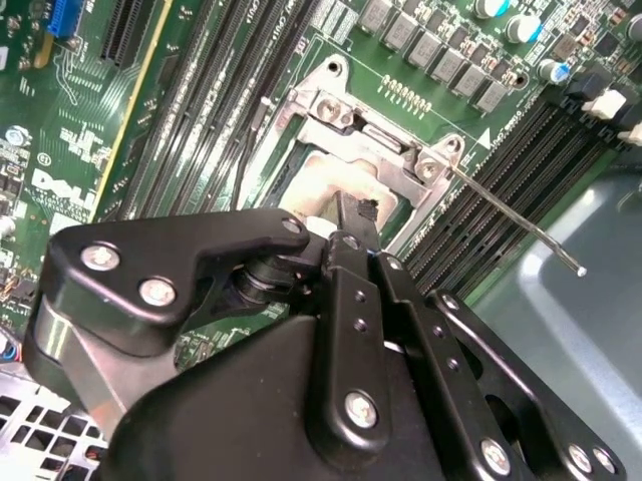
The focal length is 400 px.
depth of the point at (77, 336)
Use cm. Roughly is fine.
Approximately 7 centimetres.
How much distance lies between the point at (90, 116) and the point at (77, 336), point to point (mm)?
They're about 114 millimetres apart.
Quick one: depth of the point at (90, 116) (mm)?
Maybe 149 millimetres.
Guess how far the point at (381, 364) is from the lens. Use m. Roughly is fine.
Its depth is about 0.08 metres.
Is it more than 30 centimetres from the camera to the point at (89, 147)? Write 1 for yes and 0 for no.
0
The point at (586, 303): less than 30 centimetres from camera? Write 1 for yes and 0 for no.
1
